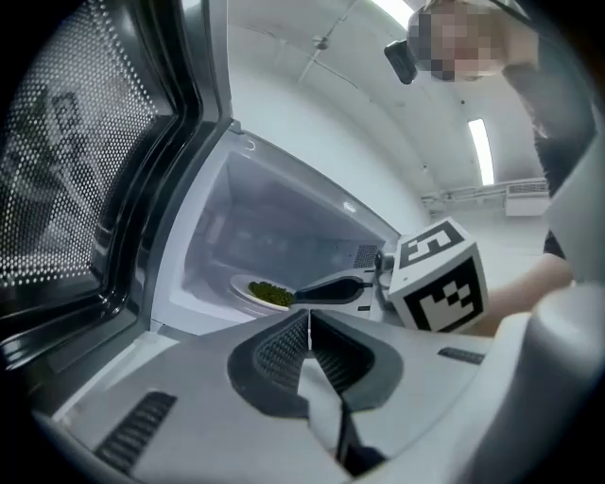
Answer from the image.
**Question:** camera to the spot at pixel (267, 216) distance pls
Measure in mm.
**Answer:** 400 mm

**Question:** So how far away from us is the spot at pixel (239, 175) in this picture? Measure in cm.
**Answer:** 18.0 cm

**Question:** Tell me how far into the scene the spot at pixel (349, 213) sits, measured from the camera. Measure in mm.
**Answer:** 203 mm

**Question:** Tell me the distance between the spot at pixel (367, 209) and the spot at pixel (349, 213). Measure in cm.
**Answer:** 3.9 cm

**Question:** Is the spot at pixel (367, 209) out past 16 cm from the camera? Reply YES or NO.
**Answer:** YES

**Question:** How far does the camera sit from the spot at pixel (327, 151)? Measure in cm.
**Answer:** 152.8 cm

